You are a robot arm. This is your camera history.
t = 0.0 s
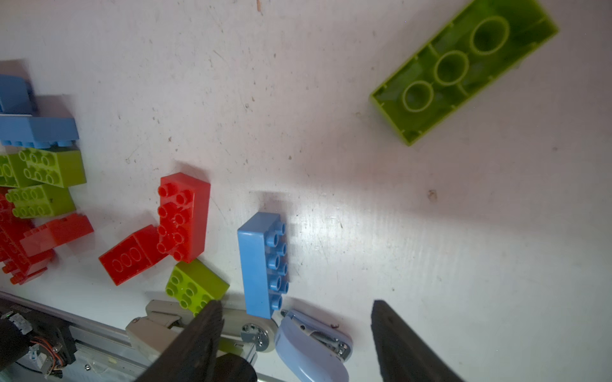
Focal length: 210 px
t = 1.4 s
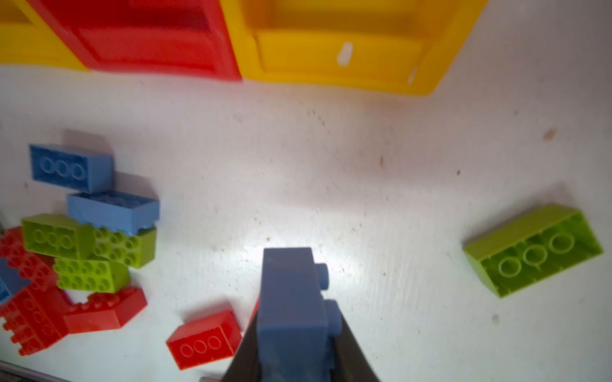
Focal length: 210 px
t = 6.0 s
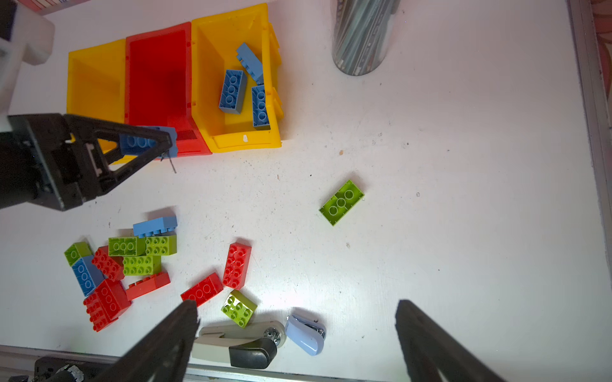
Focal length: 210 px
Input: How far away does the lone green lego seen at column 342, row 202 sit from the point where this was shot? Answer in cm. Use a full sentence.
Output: In camera coordinates, the lone green lego seen at column 342, row 202 has a depth of 32.4cm.
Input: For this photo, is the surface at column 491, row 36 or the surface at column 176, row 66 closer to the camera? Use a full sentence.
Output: The nearer to the camera, of the surface at column 491, row 36 and the surface at column 176, row 66, is the surface at column 491, row 36.
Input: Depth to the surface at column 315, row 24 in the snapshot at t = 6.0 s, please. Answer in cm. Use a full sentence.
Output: The depth of the surface at column 315, row 24 in the snapshot at t = 6.0 s is 36.4cm.
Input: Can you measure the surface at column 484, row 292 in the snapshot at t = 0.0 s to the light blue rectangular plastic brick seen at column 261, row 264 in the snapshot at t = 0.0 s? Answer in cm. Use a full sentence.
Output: Taking depth into account, the surface at column 484, row 292 in the snapshot at t = 0.0 s and the light blue rectangular plastic brick seen at column 261, row 264 in the snapshot at t = 0.0 s are 14.4cm apart.
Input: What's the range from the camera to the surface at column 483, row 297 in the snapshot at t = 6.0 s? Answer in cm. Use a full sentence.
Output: The distance from the camera to the surface at column 483, row 297 in the snapshot at t = 6.0 s is 29.2cm.
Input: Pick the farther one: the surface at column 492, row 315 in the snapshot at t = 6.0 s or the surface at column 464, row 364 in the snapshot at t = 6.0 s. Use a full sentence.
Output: Checking the surface at column 492, row 315 in the snapshot at t = 6.0 s against the surface at column 464, row 364 in the snapshot at t = 6.0 s, the farther from the camera turns out to be the surface at column 492, row 315 in the snapshot at t = 6.0 s.
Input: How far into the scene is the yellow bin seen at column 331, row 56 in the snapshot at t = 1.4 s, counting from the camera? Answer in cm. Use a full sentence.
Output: The estimated depth of the yellow bin seen at column 331, row 56 in the snapshot at t = 1.4 s from the camera is 12.3cm.
